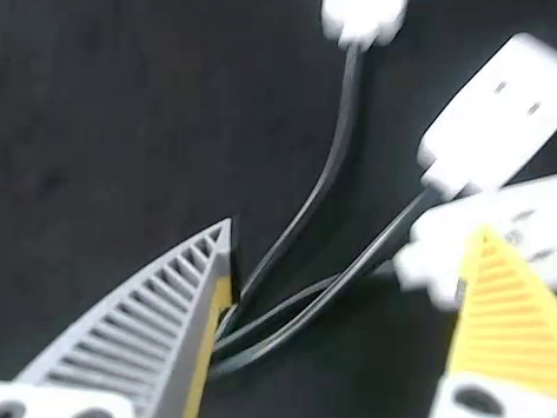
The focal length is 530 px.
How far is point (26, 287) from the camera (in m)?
0.192
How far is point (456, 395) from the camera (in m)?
0.073
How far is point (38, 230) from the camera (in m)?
0.199
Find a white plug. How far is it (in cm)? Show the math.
Pixel: (499, 120)
Endpoints: (464, 87), (535, 153)
Span in the image = √((535 − 464)² + (153 − 87)²) = 97 px
True span ≈ 3.0 cm
Depth = focal length × true span / span in the image = 530 × 3.0 / 97 = 16.4 cm
